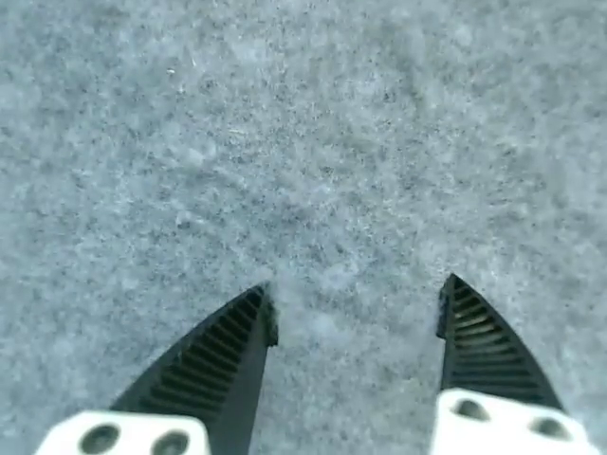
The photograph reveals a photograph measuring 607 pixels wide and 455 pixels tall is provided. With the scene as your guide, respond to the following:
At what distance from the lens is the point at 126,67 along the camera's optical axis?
135mm

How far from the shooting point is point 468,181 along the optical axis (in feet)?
0.435

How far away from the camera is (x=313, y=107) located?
13.4cm

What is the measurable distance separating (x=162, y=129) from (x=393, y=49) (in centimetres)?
7.6

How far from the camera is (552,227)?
0.132 m

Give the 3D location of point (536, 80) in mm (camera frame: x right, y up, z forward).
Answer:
(73, 46, 134)

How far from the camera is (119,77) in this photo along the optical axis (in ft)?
0.442

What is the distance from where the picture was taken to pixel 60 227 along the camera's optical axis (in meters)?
0.133

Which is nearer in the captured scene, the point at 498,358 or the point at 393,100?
the point at 498,358

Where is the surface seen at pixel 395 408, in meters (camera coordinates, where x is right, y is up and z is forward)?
(0.028, -0.054, 0.130)

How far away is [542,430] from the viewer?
6.9cm

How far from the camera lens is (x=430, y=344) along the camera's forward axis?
0.130m

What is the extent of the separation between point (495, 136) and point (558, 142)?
1.9 cm

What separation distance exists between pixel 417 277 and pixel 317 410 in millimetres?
51

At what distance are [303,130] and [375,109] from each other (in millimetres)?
23

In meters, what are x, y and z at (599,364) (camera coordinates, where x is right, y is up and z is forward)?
(0.090, -0.042, 0.130)

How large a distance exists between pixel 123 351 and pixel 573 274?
0.139 metres

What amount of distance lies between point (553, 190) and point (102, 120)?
0.141m

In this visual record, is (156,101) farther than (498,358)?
Yes

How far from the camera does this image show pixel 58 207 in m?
0.133
